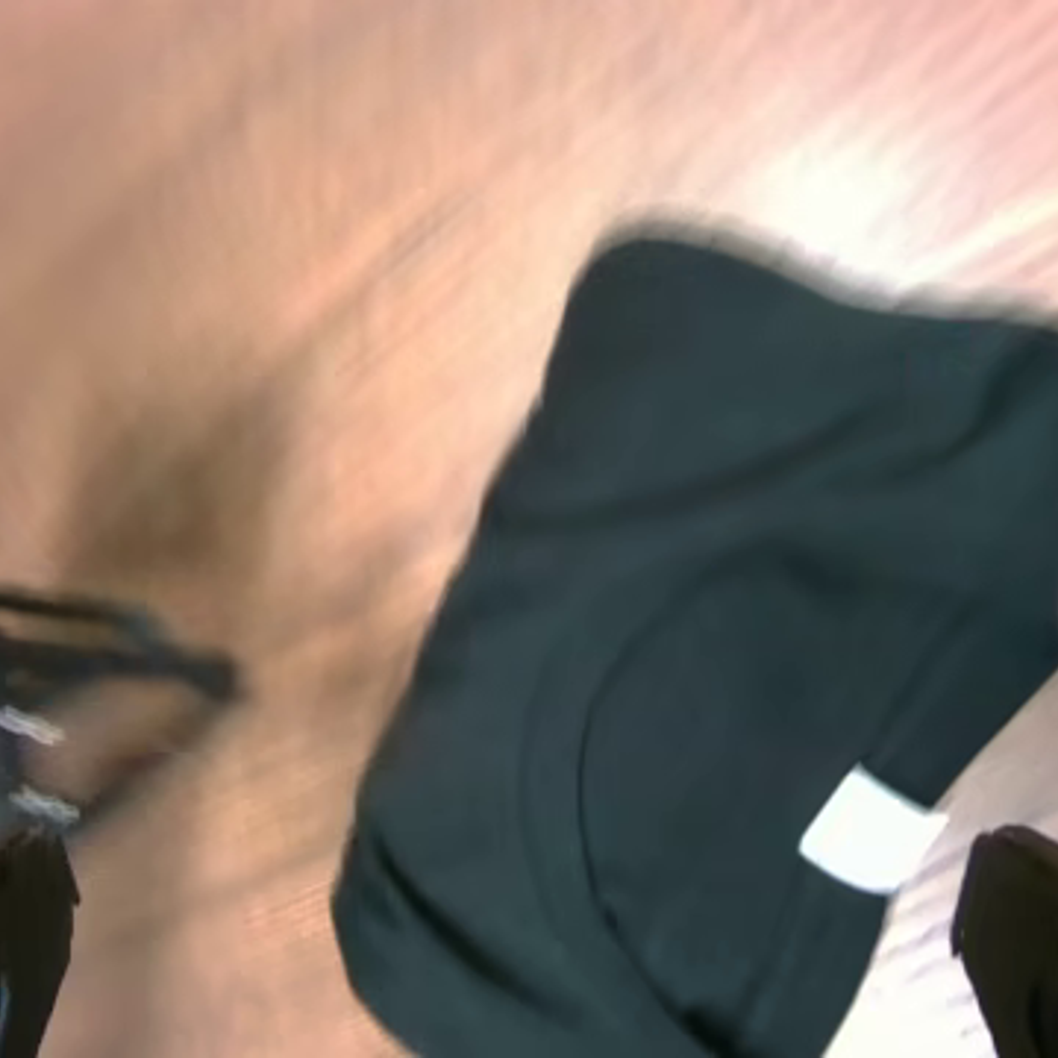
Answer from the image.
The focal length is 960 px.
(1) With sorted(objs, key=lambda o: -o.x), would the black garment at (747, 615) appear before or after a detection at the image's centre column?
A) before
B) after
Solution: A
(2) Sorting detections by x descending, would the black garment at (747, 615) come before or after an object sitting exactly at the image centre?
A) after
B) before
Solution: B
